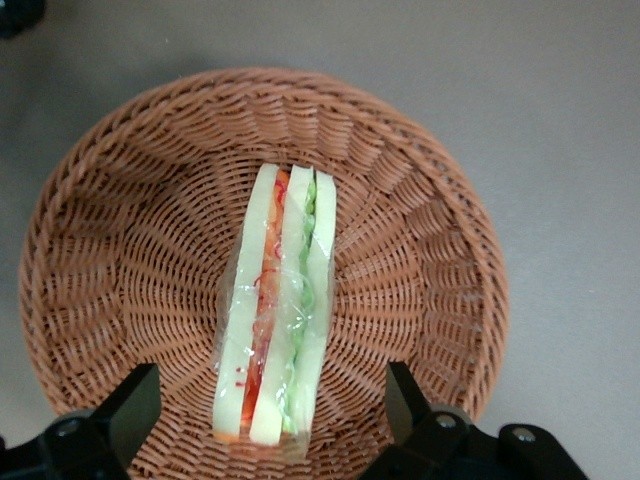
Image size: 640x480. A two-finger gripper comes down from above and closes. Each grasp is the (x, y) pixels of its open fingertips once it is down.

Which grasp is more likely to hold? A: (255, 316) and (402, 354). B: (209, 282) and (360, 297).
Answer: B

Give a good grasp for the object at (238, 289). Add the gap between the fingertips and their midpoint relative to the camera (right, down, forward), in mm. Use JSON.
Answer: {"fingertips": [[215, 306], [350, 317]], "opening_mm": 74, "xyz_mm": [-22, 36, 210]}

